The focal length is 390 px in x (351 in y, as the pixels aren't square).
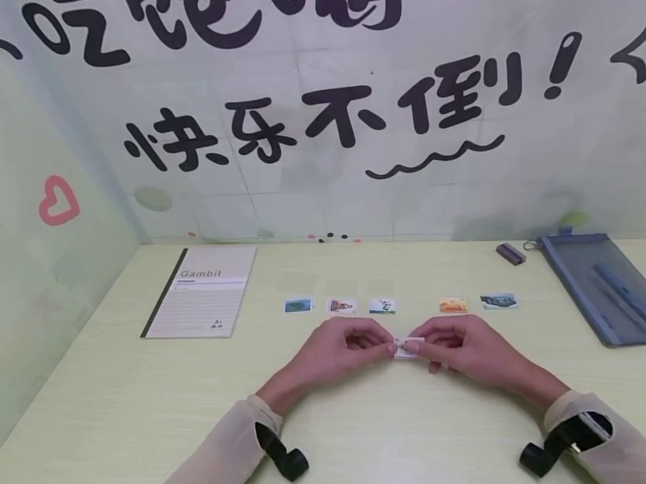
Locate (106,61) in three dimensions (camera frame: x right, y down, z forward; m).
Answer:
(-0.269, -0.249, 0.479)

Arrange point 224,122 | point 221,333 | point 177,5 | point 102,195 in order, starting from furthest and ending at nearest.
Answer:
point 102,195, point 221,333, point 224,122, point 177,5

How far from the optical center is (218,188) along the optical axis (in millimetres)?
637

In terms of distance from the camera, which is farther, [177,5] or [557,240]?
[557,240]

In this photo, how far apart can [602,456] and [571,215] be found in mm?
385

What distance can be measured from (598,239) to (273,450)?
59.1 cm

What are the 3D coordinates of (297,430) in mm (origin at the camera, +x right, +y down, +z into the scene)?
(-30, 249, 478)

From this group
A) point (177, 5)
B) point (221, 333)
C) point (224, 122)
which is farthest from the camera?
point (221, 333)

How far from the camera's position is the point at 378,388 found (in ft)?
1.61

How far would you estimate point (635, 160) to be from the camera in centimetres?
51.8

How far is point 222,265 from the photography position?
0.70 meters

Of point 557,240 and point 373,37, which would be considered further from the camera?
point 557,240

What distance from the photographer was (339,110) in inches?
19.85

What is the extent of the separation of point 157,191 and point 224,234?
14.2cm

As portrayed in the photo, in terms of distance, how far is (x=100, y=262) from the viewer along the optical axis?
664mm

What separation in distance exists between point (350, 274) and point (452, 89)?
352 mm

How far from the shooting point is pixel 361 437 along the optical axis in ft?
1.50

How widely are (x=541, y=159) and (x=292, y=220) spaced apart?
404 mm

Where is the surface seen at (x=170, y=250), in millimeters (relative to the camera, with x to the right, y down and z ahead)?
(-289, 17, 745)

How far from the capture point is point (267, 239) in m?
0.73

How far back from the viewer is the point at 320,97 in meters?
0.49

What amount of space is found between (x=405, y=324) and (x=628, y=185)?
397mm

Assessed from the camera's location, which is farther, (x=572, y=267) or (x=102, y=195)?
(x=102, y=195)
